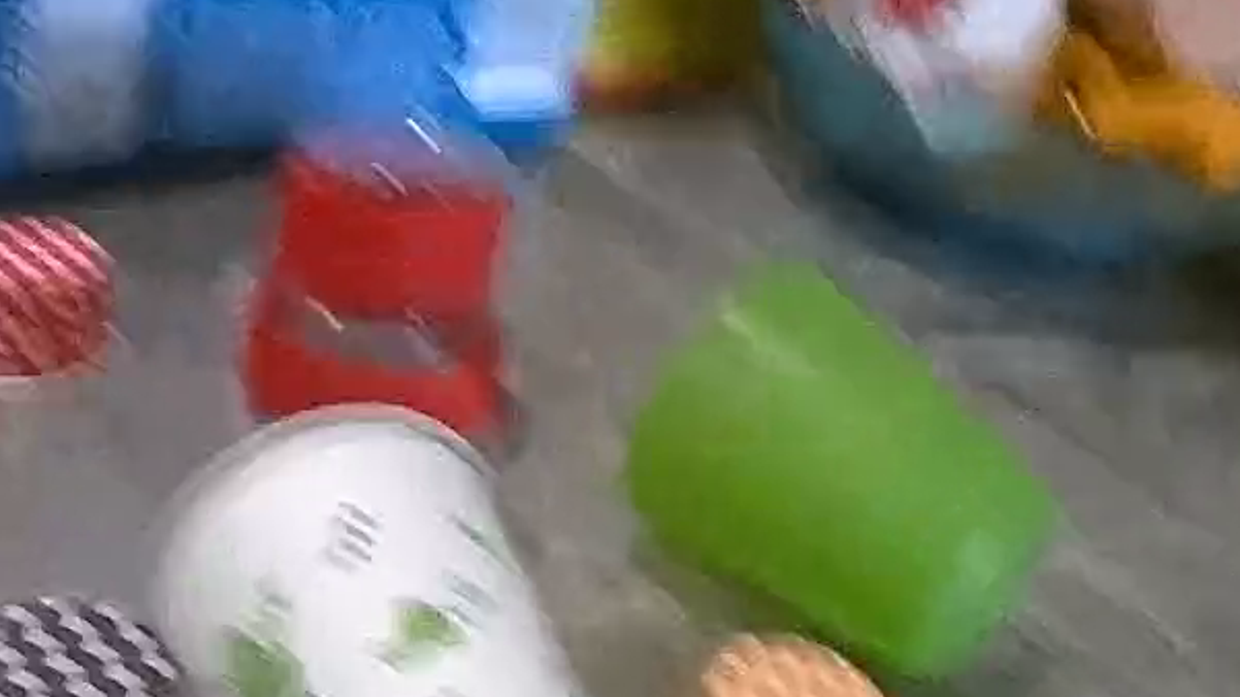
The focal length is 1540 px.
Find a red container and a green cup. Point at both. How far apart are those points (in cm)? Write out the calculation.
Red container: pixel (384, 297), depth ≈ 36.1 cm
Green cup: pixel (838, 493), depth ≈ 33.6 cm
Difference across the image ≈ 11.6 cm
Depth difference = 36.1 − 33.6 = 2.5 cm
Distance = √(difference across the image² + depth difference²) = √(11.6² + 2.5²) = 11.9 cm
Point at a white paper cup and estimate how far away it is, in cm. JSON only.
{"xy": [374, 627], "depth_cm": 24.0}
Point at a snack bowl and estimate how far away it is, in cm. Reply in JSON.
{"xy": [1034, 174], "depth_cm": 54.8}
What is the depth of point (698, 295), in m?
0.51
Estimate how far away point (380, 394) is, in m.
0.37
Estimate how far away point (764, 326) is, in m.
0.34
